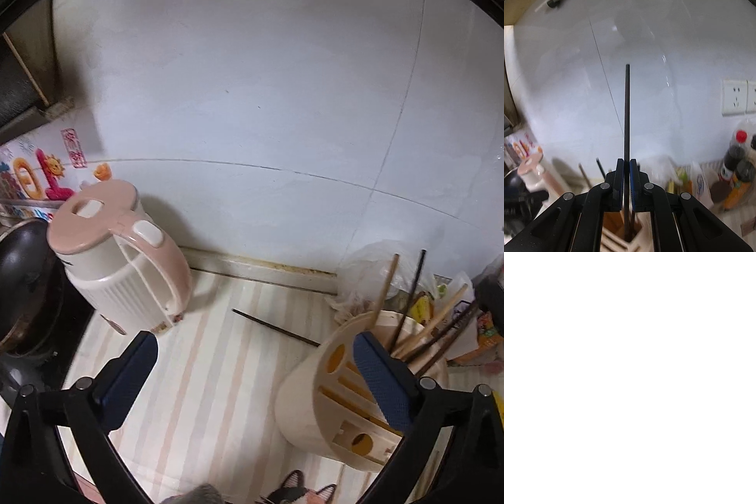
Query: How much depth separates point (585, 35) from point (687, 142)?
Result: 8.7 cm
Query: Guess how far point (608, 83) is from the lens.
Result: 25.7 cm
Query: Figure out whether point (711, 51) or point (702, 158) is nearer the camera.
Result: point (711, 51)
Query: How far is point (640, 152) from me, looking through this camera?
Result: 33.1 cm
